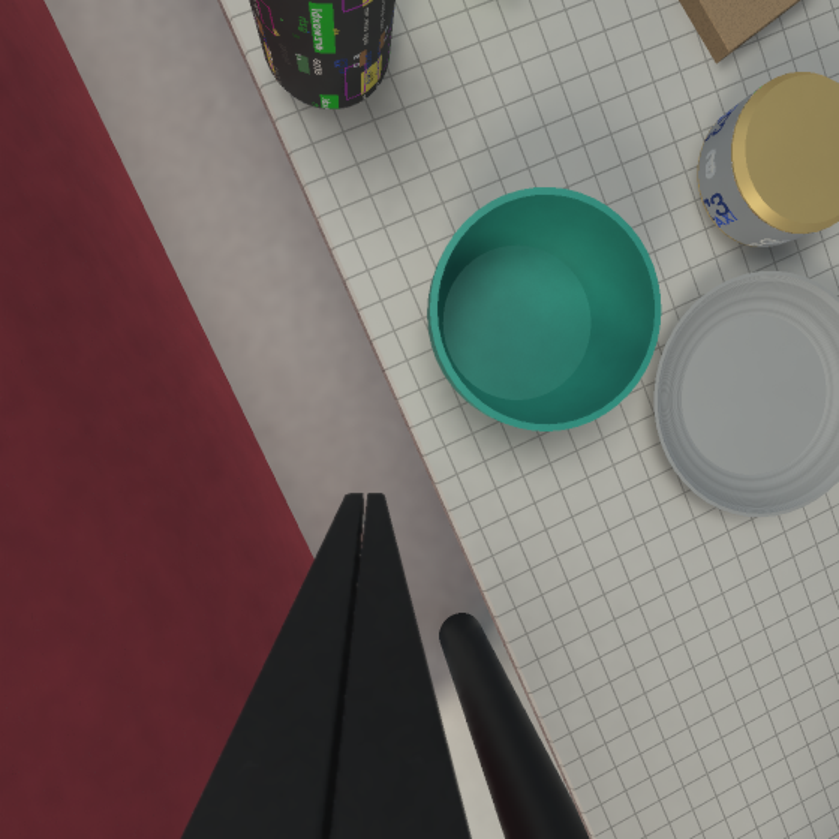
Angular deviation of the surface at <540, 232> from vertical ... 22°
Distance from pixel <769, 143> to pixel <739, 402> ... 143 mm
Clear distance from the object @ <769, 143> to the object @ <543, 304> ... 76 mm
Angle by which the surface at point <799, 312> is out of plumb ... 70°
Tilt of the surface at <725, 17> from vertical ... 90°
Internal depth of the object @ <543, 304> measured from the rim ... 45 mm
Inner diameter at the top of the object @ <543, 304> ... 108 mm
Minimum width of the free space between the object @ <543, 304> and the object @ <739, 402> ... 32 mm
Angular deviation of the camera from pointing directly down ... 8°
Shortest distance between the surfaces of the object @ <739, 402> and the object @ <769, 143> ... 16 mm
